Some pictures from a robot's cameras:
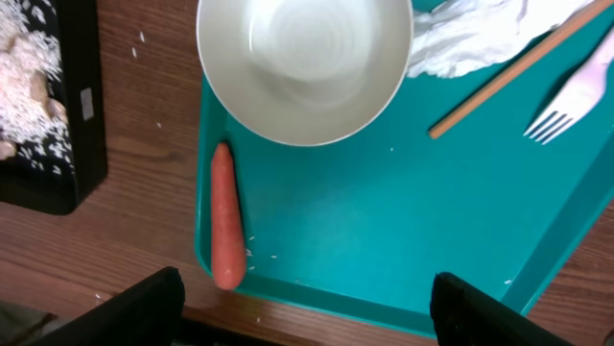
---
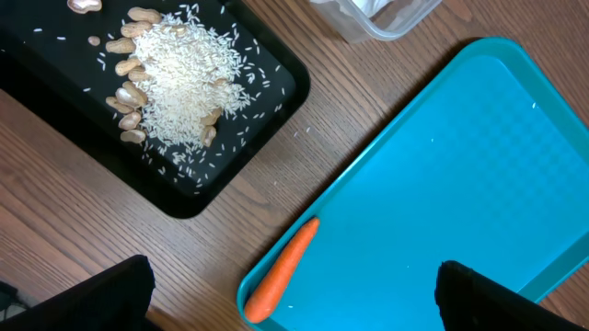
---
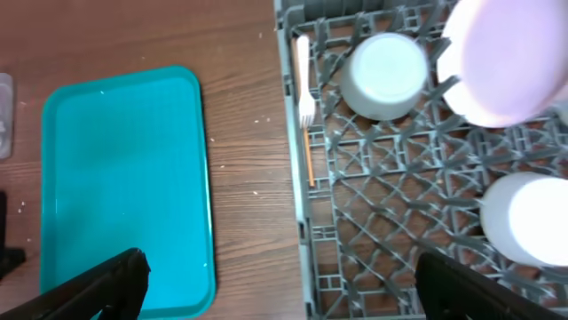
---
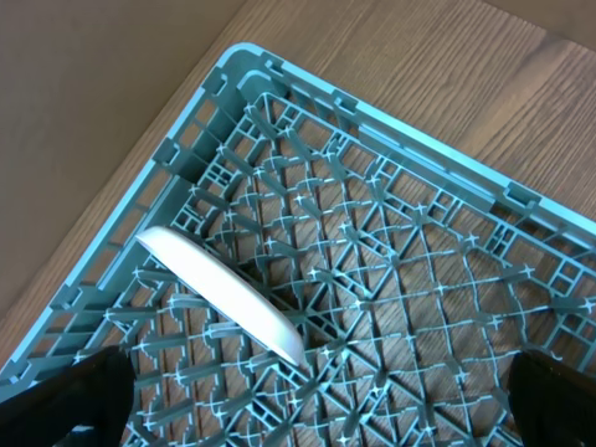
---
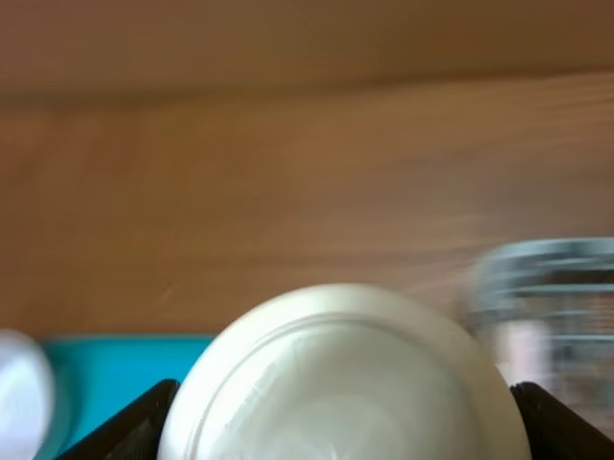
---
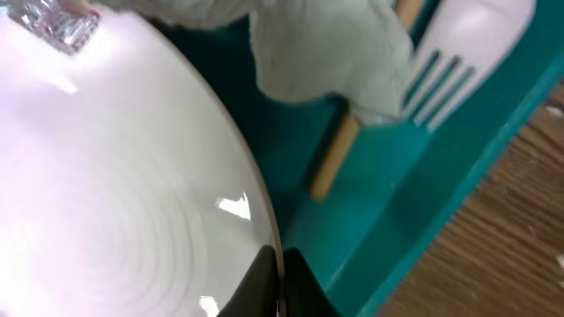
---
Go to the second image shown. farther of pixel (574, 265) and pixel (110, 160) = Pixel (574, 265)
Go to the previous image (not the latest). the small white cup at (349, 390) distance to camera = 74 millimeters
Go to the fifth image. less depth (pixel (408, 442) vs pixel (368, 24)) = Pixel (408, 442)
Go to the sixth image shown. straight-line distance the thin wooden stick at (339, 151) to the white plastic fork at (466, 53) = 52 millimeters
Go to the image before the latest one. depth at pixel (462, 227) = 389 millimeters
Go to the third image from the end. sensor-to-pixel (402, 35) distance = 503 millimeters
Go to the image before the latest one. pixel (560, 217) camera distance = 371 millimeters
